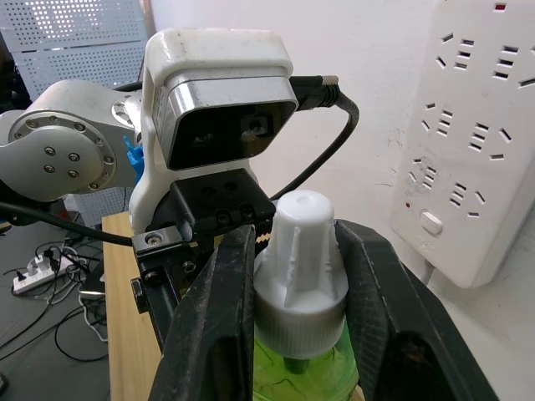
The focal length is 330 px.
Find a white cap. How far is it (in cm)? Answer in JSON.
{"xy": [299, 273], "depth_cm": 7.9}
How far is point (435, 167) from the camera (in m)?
0.23
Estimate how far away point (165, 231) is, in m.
0.13
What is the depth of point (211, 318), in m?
0.06
